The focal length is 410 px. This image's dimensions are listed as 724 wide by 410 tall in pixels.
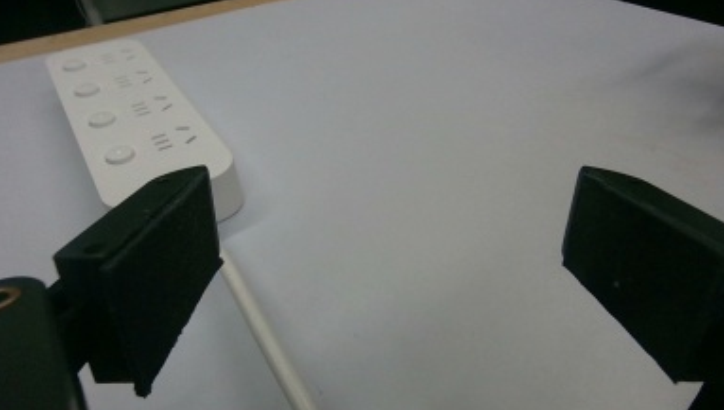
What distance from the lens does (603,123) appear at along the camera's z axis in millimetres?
320

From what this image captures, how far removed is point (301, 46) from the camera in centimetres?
40.6

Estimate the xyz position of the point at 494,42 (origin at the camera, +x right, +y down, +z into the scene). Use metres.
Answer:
(0.139, -0.171, 0.430)

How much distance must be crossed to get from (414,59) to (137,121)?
0.834 ft

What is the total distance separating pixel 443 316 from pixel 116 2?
179.7 cm

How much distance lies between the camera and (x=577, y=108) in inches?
13.27

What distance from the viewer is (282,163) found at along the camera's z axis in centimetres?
27.5

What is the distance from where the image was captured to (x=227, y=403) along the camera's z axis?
0.163m

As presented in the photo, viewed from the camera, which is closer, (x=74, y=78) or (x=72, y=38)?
(x=74, y=78)

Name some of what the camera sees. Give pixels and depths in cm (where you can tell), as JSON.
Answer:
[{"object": "power strip", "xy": [135, 127], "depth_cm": 23.9}, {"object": "cord", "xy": [269, 346]}]

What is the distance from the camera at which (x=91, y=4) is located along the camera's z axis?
142.3cm

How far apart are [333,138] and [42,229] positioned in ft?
0.598

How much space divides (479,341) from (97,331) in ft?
0.519

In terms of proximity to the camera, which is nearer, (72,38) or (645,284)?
(645,284)

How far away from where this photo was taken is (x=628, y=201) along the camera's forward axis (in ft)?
0.258

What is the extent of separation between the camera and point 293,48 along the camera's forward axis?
40.1cm

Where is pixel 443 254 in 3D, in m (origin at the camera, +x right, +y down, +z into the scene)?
(0.044, 0.026, 0.221)

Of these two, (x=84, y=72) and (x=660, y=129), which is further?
(x=660, y=129)
